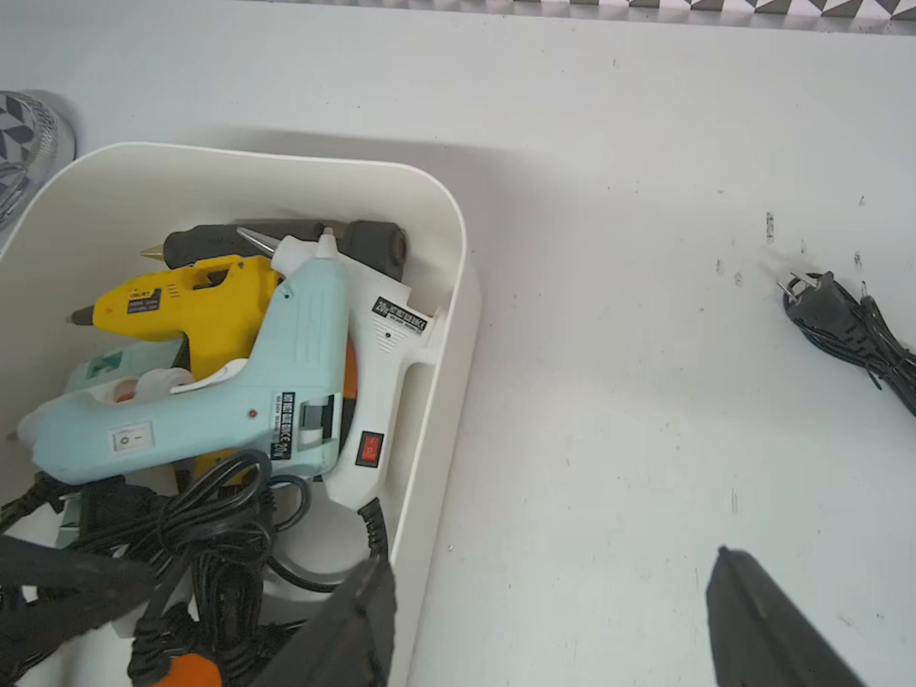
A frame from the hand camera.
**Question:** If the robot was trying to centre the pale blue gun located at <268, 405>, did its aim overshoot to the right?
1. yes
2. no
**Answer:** 1

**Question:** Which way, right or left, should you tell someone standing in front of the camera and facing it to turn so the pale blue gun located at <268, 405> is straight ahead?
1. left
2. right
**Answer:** 2

